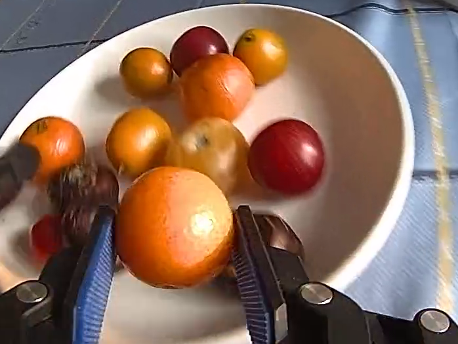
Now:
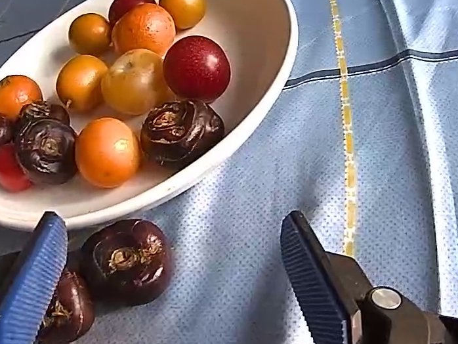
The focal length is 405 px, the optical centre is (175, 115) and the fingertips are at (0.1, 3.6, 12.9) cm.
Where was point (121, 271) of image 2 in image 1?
out of view
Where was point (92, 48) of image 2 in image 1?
[149, 93]
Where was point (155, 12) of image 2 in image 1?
[234, 69]
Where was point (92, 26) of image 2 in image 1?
[150, 65]
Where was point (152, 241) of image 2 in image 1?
out of view
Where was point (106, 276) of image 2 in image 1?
out of view
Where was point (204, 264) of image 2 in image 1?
out of view
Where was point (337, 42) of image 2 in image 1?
[435, 132]
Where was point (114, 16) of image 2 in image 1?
[179, 59]
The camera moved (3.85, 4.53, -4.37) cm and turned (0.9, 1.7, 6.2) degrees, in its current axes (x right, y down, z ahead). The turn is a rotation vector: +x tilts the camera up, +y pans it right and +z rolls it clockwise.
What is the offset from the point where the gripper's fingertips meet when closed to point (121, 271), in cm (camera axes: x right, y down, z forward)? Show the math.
Match in image 1: out of view, so can't triangulate
Depth by eye ≈ 17.1 cm
Right of the camera ≈ -2.4 cm
Down from the camera ≈ 7.0 cm
From the fingertips = (right, down, depth) − fingertips = (-2.4, 7.0, 17.1) − (0.1, 3.6, 12.9) = (-2.5, 3.4, 4.2) cm
Would the fingertips close on that exact spot? no
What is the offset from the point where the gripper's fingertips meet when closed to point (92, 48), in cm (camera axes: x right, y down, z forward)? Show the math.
Match in image 1: (149, 93)
Lens distortion: small
Without the rotation = (149, 93) rotated by (-0.9, -1.7, -6.2) degrees = (135, 103)
Disparity in y = 103 − 48 = 55 px
Pixels from centre = 103 − 115 = -12 px
Depth = (focal length × move down − pixels from centre × move ahead) ÷ disparity = (405 × 4.53 − (-12) × (-4.37)) ÷ 55 = (1834.65 − 52.44) ÷ 55 = 1782.21 ÷ 55 = 32.4 cm
Right of the camera ≈ -6.8 cm
Down from the camera ≈ -5.4 cm
From the fingertips = (right, down, depth) − fingertips = (-6.8, -5.4, 32.4) − (0.1, 3.6, 12.9) = (-6.9, -9.0, 19.5) cm
Would the fingertips close on that exact spot? no
